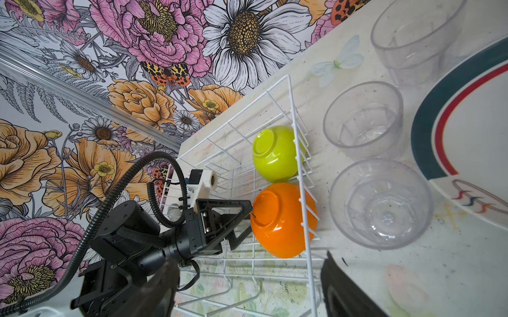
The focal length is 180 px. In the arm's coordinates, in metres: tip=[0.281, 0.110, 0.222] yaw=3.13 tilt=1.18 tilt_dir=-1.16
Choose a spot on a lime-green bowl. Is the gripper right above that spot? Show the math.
Lime-green bowl: pixel (274, 149)
Going straight down, the gripper lands at: (364, 276)
Offset right in the image ≈ -0.066 m
Offset up in the image ≈ 0.179 m
Image right, in the arm's axes = (cos(yaw), sin(yaw)) = (cos(3.13), sin(3.13)) = (-1.000, 0.012)
Image up, in the arm's axes = (-sin(yaw), cos(yaw)) = (-0.012, -1.000)
Move = offset right × image right + offset up × image up = -0.066 × (-1.000, 0.012) + 0.179 × (-0.012, -1.000) = (0.064, -0.180) m
Target = tip + move = (0.281, 0.110) + (0.064, -0.180) = (0.345, -0.070) m
Distance to move = √(0.064² + (-0.180)²) = 0.191 m
Lined up (within 0.02 m)? 0.191 ≥ 0.02, so no
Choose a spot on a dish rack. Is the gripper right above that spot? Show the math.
Dish rack: pixel (237, 180)
Going straight down, the gripper lands at: (364, 276)
Offset right in the image ≈ -0.246 m
Offset up in the image ≈ 0.216 m
Image right, in the arm's axes = (cos(yaw), sin(yaw)) = (cos(3.13), sin(3.13)) = (-1.000, 0.012)
Image up, in the arm's axes = (-sin(yaw), cos(yaw)) = (-0.012, -1.000)
Move = offset right × image right + offset up × image up = -0.246 × (-1.000, 0.012) + 0.216 × (-0.012, -1.000) = (0.243, -0.219) m
Target = tip + move = (0.281, 0.110) + (0.243, -0.219) = (0.524, -0.109) m
Distance to move = √(0.243² + (-0.219)²) = 0.327 m
Lined up (within 0.02 m)? 0.327 ≥ 0.02, so no
